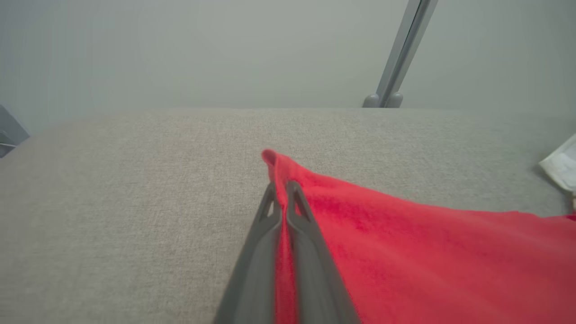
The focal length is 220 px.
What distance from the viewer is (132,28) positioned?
0.425 metres

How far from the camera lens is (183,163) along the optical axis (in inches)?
7.73

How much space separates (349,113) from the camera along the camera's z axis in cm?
29.1

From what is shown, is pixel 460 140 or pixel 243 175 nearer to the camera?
pixel 243 175

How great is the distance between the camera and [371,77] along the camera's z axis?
0.571 meters

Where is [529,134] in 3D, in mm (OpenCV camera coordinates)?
(303, -30, 265)

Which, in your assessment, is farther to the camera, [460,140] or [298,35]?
[298,35]

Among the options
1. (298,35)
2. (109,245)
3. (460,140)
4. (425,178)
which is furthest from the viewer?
(298,35)

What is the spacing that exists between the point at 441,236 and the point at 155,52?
57.0 cm

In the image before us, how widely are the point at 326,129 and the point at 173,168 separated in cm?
16.0

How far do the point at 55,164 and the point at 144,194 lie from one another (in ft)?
0.357

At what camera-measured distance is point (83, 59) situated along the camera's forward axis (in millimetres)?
451

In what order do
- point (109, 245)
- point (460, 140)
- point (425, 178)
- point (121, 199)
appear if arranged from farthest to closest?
point (460, 140)
point (425, 178)
point (121, 199)
point (109, 245)

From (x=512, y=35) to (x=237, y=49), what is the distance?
68.7cm

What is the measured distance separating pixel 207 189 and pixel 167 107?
483 millimetres

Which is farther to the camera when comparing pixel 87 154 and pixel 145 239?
pixel 87 154

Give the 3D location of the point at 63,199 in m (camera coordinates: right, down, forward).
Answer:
(-0.174, 0.032, 0.164)

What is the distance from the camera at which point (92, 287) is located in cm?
11.9

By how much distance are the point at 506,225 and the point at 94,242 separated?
0.916 feet

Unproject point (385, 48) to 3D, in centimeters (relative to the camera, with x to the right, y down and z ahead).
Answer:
(23.1, -26.0, 52.1)

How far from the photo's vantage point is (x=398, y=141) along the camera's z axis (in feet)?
0.772

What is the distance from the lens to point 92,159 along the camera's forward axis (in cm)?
19.9

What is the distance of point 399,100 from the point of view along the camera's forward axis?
25.00 inches
